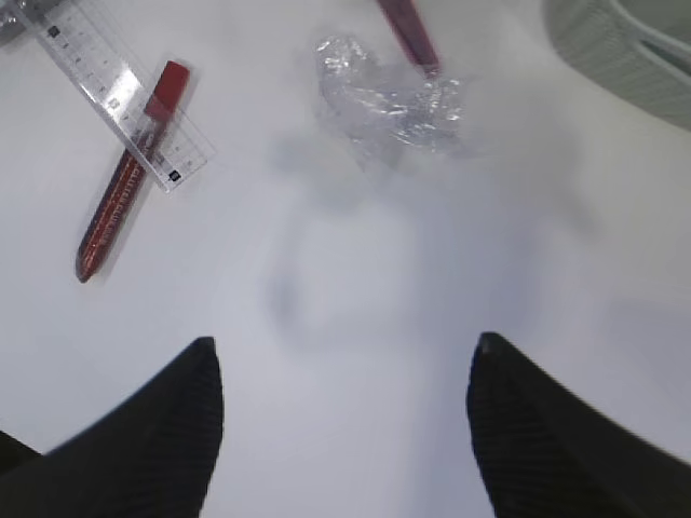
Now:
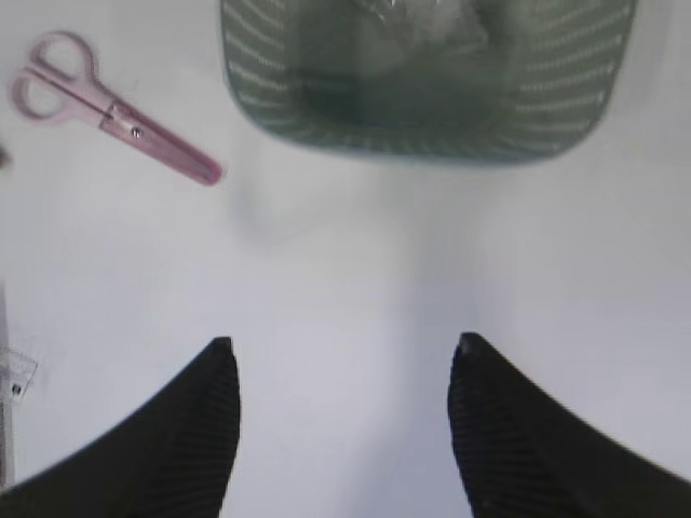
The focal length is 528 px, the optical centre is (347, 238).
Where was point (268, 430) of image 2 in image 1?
[387, 314]
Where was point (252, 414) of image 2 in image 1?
[378, 293]
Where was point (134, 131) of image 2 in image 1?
out of view
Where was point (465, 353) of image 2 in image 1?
on the gripper
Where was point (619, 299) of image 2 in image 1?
out of view
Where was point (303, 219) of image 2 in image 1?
[512, 132]
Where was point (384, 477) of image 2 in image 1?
hidden
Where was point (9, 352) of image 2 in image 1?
[180, 132]
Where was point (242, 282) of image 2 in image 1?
[428, 164]
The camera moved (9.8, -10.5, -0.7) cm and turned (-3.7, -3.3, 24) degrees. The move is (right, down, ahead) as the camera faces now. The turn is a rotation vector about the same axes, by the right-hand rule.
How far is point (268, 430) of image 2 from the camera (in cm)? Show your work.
Match in image 1: (387, 314)
Lens distortion: small
Corrected for the turn = (387, 314) rotated by (3.7, 3.3, -24) degrees = (437, 252)
Parallax in y = 252 - 430 = -178 px
Pixels from centre = 252 - 238 = 14 px
Depth = (focal length · move down - pixels from centre · move ahead) / parallax = (528 · (-10.5) - 14 · (-0.7)) / (-178) = (-5544 - (-9.8)) / (-178) = -5534.2 / (-178) = 31.1 cm
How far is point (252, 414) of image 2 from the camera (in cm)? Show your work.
Match in image 1: (378, 293)
Lens distortion: small
Corrected for the turn = (378, 293) rotated by (3.7, 3.3, -24) degrees = (420, 236)
Parallax in y = 236 - 414 = -178 px
Pixels from centre = 236 - 238 = -2 px
Depth = (focal length · move down - pixels from centre · move ahead) / parallax = (528 · (-10.5) - (-2) · (-0.7)) / (-178) = (-5544 - 1.4) / (-178) = -5545.4 / (-178) = 31.2 cm
